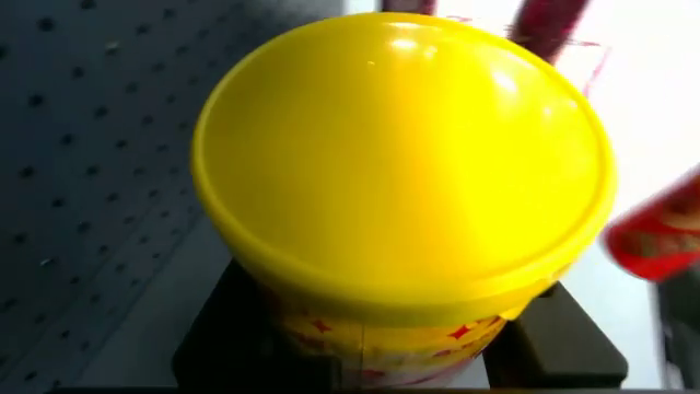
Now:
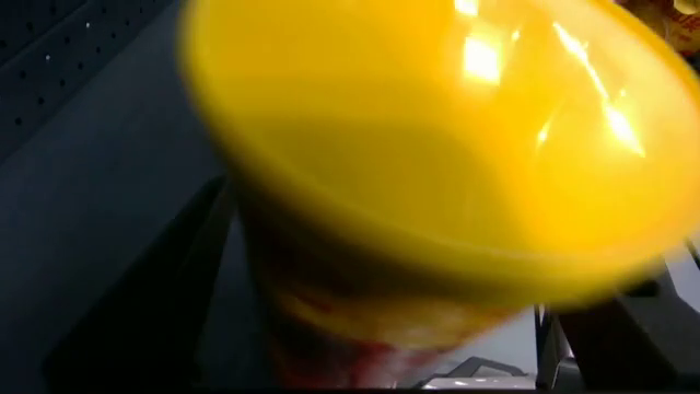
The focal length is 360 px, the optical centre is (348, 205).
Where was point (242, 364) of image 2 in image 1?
out of view
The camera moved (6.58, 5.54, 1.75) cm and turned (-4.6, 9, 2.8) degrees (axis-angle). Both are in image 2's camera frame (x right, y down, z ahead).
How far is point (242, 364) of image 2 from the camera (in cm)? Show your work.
In image 1: out of view, so can't triangulate
Depth by eye ~ 20.7 cm
